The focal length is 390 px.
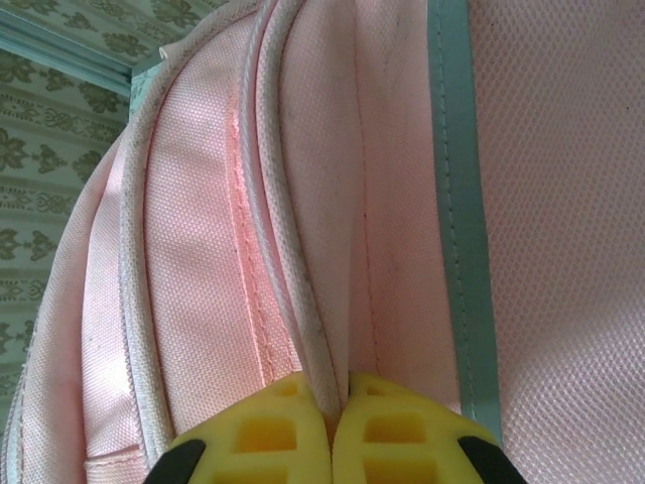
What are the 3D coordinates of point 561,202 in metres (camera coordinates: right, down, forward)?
(0.059, -0.010, 0.098)

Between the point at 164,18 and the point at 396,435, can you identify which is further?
the point at 164,18

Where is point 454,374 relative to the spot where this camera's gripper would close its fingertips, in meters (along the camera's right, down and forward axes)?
(0.031, -0.002, 0.005)

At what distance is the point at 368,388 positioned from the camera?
0.262 ft

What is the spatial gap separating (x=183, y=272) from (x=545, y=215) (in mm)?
93

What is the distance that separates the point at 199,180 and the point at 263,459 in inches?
2.82

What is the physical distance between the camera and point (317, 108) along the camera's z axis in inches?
3.38

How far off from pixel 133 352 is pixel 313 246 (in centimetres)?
5.5

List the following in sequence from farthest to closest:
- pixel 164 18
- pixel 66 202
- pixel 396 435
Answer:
pixel 66 202 → pixel 164 18 → pixel 396 435

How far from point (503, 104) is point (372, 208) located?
0.132ft

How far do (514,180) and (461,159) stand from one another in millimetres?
14

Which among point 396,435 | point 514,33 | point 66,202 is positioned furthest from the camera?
point 66,202

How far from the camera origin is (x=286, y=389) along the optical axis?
8.0 centimetres

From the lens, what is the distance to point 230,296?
101 mm

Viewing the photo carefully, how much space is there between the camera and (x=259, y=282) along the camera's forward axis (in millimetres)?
96

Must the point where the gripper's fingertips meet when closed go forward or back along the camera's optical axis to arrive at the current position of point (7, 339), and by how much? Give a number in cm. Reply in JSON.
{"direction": "forward", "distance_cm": 49.2}

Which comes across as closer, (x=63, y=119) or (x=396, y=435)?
(x=396, y=435)

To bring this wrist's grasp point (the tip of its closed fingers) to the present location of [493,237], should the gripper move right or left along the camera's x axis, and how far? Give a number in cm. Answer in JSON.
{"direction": "right", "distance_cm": 4.0}

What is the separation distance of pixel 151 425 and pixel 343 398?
5.2 centimetres

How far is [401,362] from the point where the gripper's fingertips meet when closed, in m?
0.02

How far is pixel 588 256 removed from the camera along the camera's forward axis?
0.319 ft

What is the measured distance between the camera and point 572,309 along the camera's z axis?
9.7cm

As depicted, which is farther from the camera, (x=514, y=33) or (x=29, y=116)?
(x=29, y=116)

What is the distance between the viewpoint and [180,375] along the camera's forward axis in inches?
3.92

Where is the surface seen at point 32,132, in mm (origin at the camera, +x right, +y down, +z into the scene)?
(-468, -174, 621)

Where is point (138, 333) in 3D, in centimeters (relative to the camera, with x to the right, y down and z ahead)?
(-4.7, 2.3, 9.8)

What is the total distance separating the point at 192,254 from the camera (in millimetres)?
104
